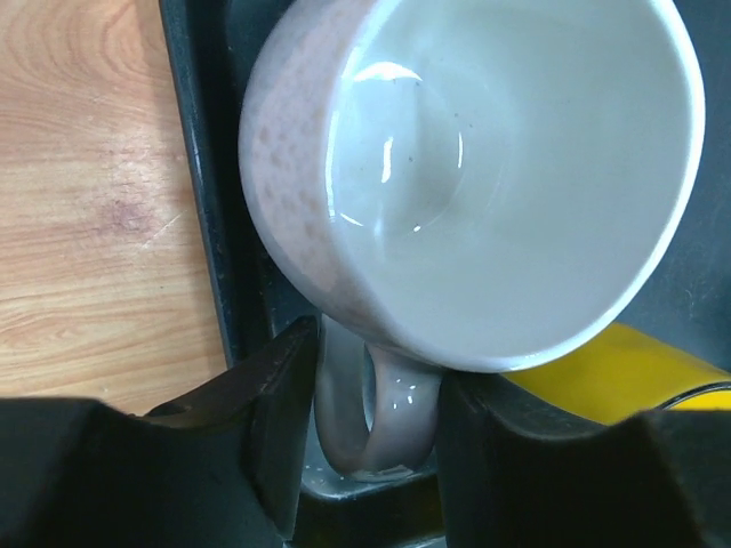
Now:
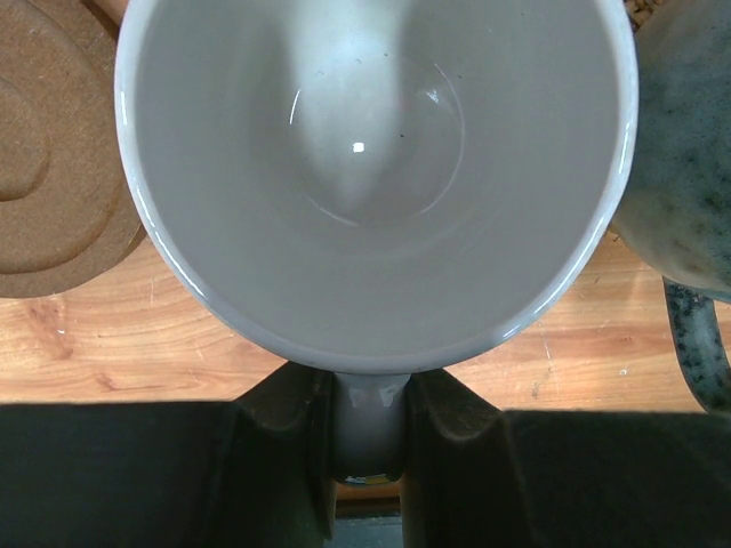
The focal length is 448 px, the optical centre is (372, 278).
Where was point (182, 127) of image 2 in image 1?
out of view
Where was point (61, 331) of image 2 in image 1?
out of view
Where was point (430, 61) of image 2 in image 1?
out of view
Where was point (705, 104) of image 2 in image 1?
out of view
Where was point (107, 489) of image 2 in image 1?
on the gripper
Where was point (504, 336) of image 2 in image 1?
moved
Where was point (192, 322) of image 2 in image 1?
out of view
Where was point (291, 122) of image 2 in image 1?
out of view
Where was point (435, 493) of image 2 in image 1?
on the gripper
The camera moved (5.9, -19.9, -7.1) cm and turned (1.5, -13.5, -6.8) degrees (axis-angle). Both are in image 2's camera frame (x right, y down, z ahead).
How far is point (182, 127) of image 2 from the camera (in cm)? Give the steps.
Same point in image 1: out of view, so can't triangulate
Depth by eye: about 8.4 cm
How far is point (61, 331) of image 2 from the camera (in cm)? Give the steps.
Same point in image 1: out of view, so can't triangulate
Depth by eye: about 17.3 cm
